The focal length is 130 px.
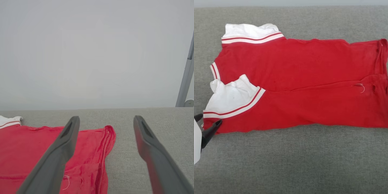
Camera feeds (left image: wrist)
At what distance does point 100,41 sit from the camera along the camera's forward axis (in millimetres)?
476

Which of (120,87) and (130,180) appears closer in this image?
(130,180)

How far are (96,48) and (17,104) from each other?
46.8 centimetres

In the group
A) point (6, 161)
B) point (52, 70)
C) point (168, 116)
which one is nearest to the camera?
point (6, 161)

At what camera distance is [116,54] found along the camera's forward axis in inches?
19.51

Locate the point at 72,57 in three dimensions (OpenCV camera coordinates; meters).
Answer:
(-0.092, -0.150, 0.519)

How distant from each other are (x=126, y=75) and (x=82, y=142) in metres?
0.333

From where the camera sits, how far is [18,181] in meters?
0.242

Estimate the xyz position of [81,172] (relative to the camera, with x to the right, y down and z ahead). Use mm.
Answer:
(-28, 137, 245)

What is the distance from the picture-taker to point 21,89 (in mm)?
617

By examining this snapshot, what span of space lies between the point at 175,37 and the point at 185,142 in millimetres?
354

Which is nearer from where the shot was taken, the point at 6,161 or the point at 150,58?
the point at 6,161

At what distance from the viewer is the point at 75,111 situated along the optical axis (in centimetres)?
43.0

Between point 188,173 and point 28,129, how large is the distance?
36.8 centimetres

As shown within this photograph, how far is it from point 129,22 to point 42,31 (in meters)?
0.303

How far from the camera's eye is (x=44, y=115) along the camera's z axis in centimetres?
43.6

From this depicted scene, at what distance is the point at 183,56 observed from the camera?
18.59 inches

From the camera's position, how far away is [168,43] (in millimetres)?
456

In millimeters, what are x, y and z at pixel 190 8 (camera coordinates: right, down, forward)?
(293, -280, 396)

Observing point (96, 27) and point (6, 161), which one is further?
point (96, 27)

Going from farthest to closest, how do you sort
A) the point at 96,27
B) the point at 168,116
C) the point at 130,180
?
the point at 96,27 > the point at 168,116 > the point at 130,180

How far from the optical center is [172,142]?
28.4 cm

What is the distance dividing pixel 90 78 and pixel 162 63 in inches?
11.17
